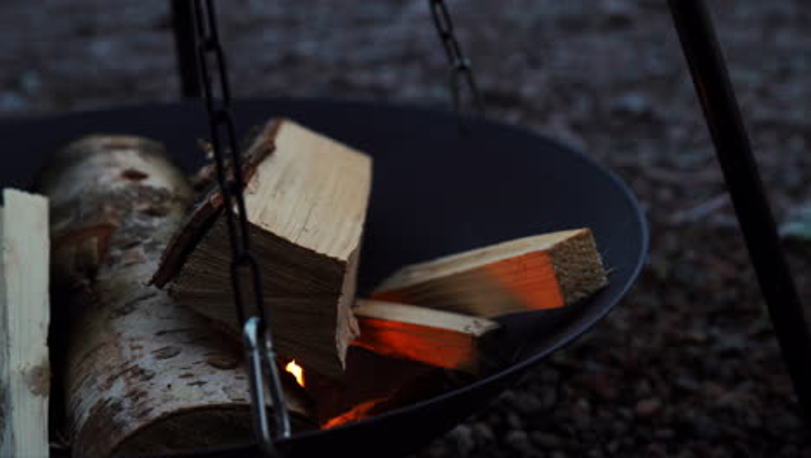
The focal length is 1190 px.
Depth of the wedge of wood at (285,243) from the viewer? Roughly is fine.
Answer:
89 cm.
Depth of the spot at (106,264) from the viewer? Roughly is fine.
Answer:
103 cm.
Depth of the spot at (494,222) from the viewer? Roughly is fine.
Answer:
118 cm.
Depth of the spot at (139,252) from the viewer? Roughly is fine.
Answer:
104 cm.
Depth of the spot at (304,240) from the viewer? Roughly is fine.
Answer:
89 cm.
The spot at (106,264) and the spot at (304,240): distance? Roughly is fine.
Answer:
23 cm.
